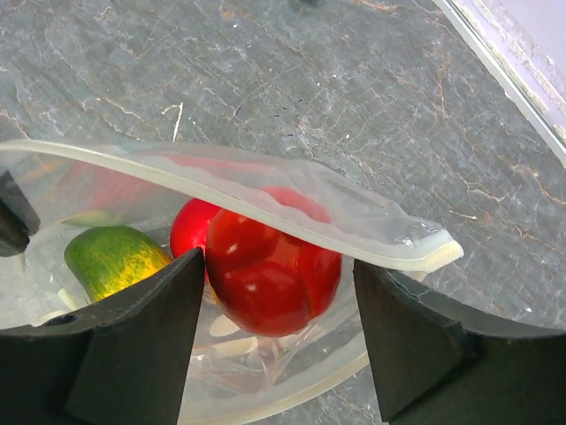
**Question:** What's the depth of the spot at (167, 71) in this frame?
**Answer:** approx. 15.0 inches

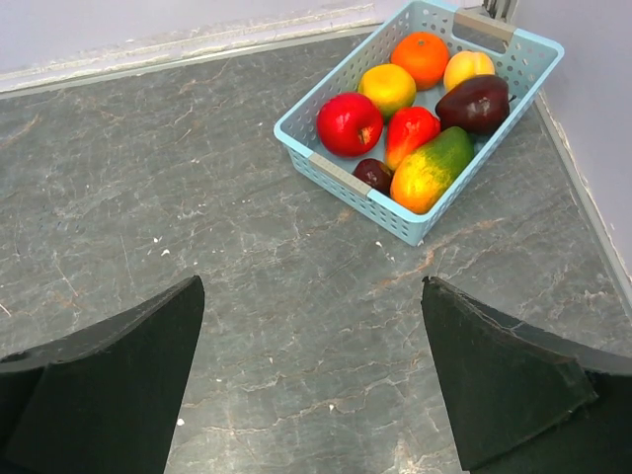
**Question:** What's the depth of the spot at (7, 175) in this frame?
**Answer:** approx. 23.3 inches

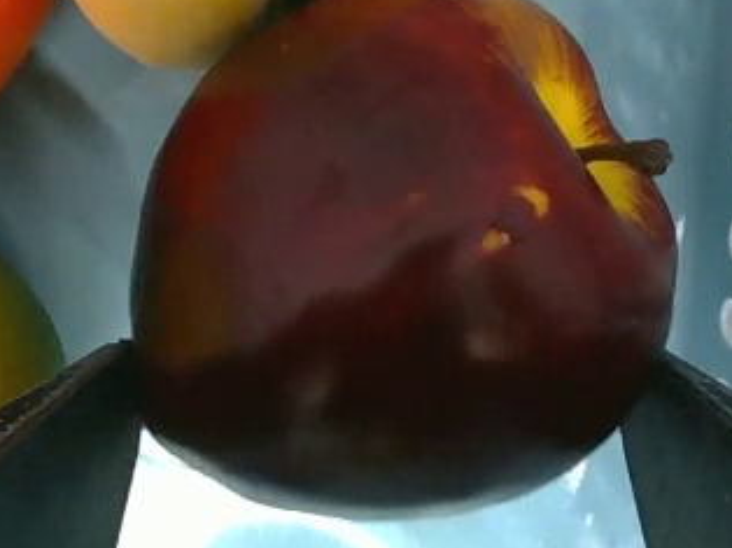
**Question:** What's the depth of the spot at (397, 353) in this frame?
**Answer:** approx. 4.1 inches

